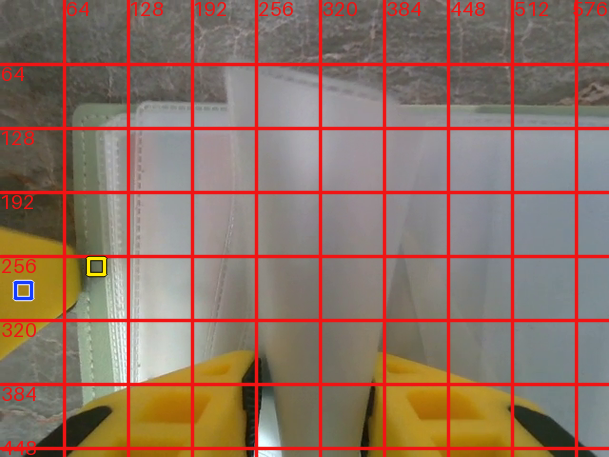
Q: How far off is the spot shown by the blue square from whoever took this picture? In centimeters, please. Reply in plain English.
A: Measured from the camera, the spot shown by the blue square is 8.1 centimetres away.
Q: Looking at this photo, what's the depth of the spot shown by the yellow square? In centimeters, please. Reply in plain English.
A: Relative to the camera, the spot shown by the yellow square sits at a depth of 10.7 centimetres.
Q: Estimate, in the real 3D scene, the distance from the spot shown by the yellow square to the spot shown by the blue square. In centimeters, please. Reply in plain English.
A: A string stretched from the spot shown by the yellow square to the spot shown by the blue square would measure 2.7 centimetres.
